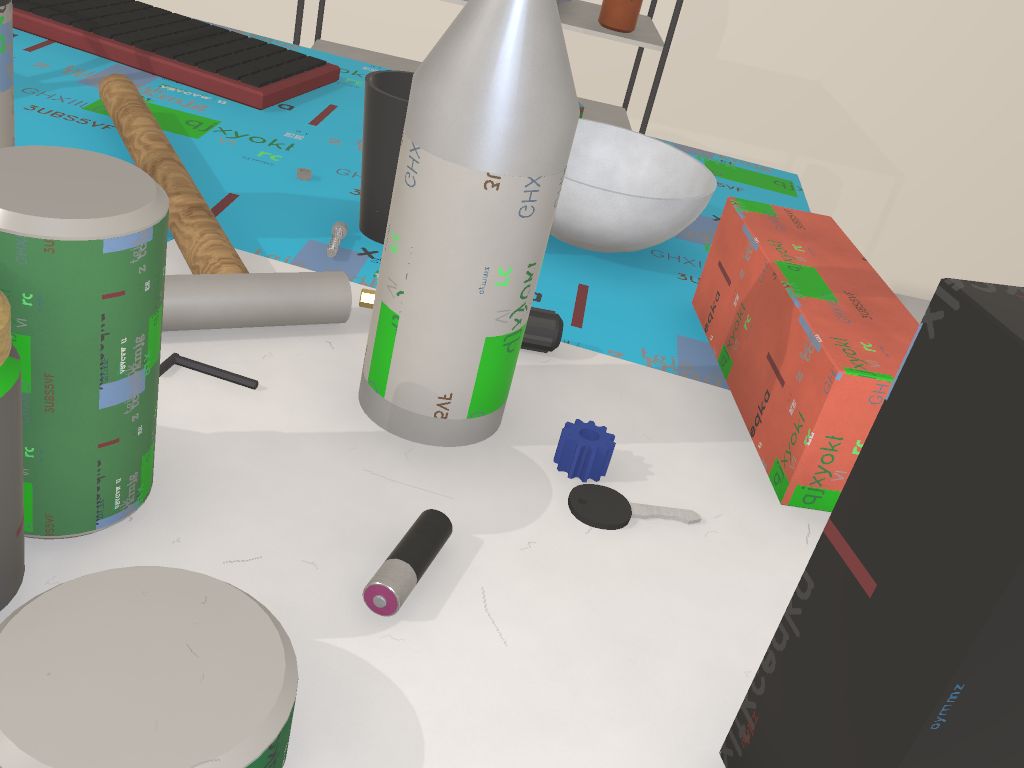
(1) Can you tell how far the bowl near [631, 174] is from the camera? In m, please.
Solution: about 0.776 m
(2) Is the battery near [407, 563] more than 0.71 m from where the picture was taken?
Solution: no
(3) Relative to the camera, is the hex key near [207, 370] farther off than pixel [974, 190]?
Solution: no
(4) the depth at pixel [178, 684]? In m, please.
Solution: about 0.282 m
